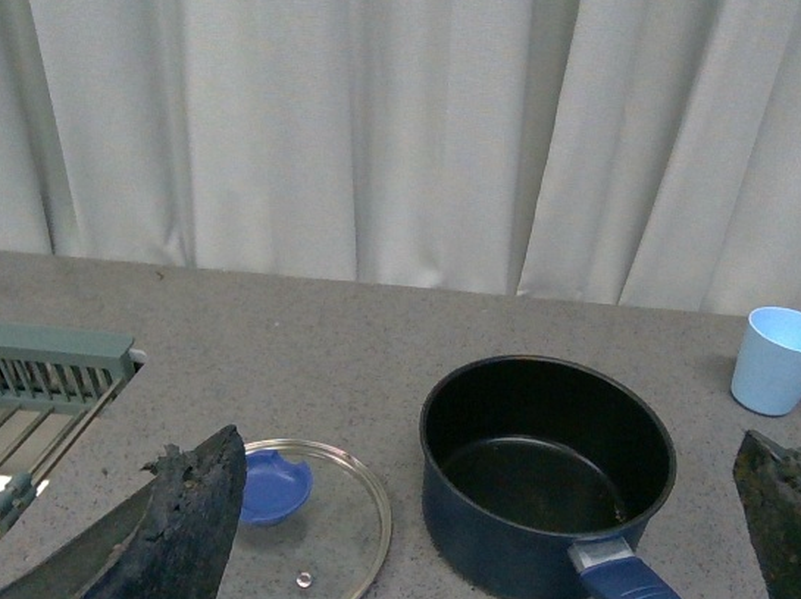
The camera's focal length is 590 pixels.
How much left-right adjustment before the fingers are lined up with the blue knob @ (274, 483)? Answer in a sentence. The side offset from the fingertips to the blue knob @ (274, 483) works out to 11.3 cm left.
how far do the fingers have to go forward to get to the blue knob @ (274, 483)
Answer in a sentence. In the gripper's forward direction, the gap from the tips to the blue knob @ (274, 483) measures 20.8 cm.
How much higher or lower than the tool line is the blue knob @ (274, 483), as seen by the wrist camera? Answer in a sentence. From the hand camera's perspective, the blue knob @ (274, 483) is offset from the gripper centerline by 20.7 cm down.
